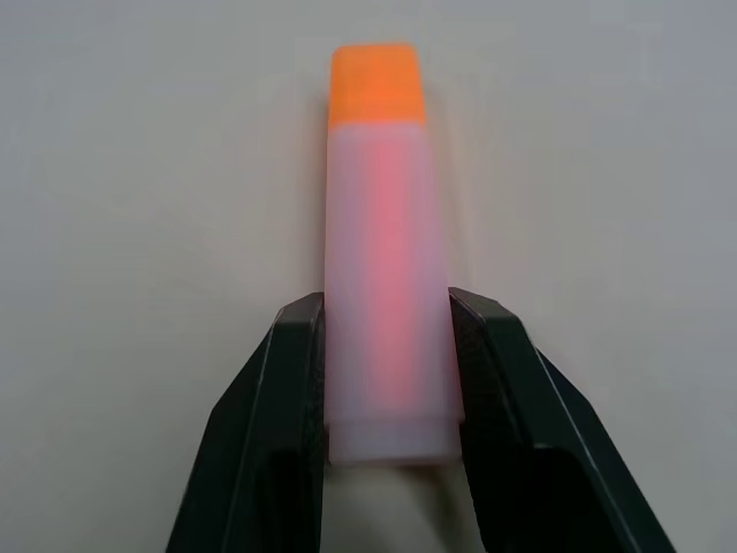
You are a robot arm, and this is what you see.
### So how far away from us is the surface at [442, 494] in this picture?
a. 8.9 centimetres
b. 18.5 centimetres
a

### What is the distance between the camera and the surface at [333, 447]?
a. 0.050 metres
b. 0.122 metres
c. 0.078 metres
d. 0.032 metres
c

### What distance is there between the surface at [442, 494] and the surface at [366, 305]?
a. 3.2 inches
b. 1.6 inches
b

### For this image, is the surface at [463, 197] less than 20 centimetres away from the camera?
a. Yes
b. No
a

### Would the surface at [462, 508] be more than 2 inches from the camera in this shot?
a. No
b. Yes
b

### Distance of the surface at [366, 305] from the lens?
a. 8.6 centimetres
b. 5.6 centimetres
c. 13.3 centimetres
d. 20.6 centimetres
a

